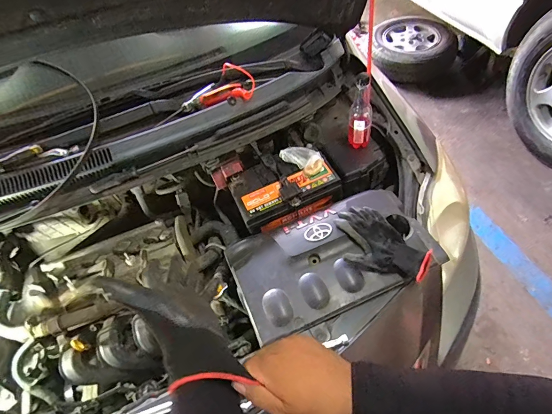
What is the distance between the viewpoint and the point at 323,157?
2.858ft

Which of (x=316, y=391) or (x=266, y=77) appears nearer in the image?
(x=316, y=391)

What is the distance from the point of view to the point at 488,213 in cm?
156.7

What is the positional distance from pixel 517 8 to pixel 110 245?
63.27 inches

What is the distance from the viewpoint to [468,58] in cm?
212.9

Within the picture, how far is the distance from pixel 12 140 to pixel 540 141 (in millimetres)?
1740

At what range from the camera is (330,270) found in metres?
0.700

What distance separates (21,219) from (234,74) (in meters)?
0.564

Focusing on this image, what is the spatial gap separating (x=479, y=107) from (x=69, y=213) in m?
2.141

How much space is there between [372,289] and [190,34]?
99.3 cm

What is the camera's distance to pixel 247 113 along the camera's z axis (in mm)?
856

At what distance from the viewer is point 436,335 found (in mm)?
716

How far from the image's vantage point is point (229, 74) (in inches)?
33.75

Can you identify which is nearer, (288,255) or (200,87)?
(288,255)

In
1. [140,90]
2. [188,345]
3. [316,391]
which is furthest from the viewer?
[140,90]

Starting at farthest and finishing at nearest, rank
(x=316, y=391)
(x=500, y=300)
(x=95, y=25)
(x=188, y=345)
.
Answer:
(x=500, y=300) → (x=95, y=25) → (x=188, y=345) → (x=316, y=391)

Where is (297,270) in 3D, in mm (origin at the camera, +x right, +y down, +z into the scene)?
(46, 133, 711)

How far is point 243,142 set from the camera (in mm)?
853

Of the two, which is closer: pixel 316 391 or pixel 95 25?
pixel 316 391

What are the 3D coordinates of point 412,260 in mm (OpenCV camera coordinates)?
(279, 109, 676)

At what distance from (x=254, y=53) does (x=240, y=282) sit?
64.4cm

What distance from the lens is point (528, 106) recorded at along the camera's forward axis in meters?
1.305

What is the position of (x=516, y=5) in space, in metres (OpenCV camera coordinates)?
(0.907, -0.758, 1.258)
